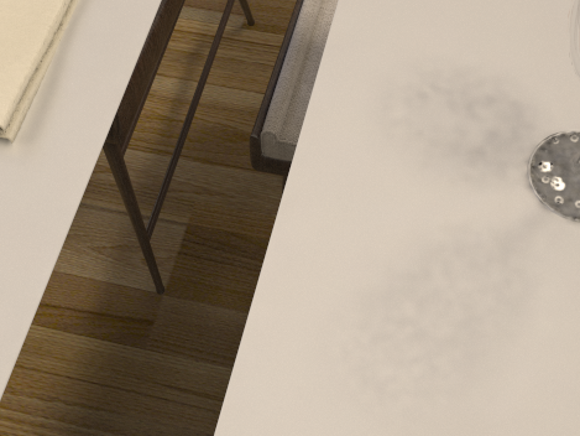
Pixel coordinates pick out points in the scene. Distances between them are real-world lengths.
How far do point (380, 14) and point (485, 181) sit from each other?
19 cm

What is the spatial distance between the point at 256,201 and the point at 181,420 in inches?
14.6

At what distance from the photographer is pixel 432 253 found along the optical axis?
81 centimetres

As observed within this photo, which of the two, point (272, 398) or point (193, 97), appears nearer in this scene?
point (272, 398)

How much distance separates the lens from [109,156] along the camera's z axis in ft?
4.46

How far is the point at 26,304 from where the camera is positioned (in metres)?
0.80

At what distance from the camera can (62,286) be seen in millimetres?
1663

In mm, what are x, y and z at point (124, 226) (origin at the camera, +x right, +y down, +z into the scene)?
(-260, 12, 1715)

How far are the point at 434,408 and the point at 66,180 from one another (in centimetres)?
33

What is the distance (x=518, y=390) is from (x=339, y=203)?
0.63 feet

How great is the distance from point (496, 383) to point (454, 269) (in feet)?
0.30

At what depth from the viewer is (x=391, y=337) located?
0.78m

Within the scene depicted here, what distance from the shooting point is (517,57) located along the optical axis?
0.90 m

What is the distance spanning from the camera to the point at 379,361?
77 centimetres

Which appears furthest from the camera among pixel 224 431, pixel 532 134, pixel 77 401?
pixel 77 401

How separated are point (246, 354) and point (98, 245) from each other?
0.96 m

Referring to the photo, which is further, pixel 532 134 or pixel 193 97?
pixel 193 97

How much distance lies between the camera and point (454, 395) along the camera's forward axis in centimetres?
76

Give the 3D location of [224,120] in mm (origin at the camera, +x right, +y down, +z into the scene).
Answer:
(-109, -162, 1814)

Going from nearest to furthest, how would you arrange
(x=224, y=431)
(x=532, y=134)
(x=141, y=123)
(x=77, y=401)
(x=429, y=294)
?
(x=224, y=431), (x=429, y=294), (x=532, y=134), (x=77, y=401), (x=141, y=123)

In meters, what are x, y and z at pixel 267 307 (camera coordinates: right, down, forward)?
(-0.02, 0.06, 0.79)

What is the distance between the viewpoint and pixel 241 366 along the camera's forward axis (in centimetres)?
77
